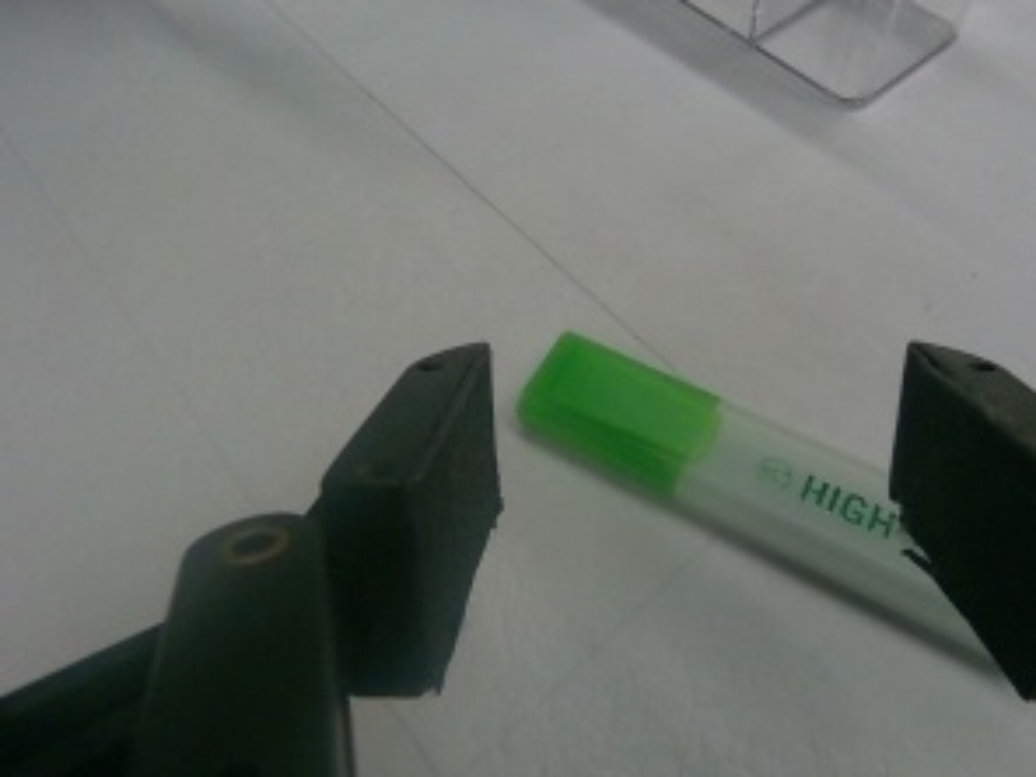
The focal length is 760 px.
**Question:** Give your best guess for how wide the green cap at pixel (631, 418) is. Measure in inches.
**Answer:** Looks like 0.9 inches.

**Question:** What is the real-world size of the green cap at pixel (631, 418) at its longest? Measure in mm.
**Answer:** Approximately 40 millimetres.

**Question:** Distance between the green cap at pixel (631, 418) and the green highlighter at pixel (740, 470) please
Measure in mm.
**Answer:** My estimate is 25 millimetres.

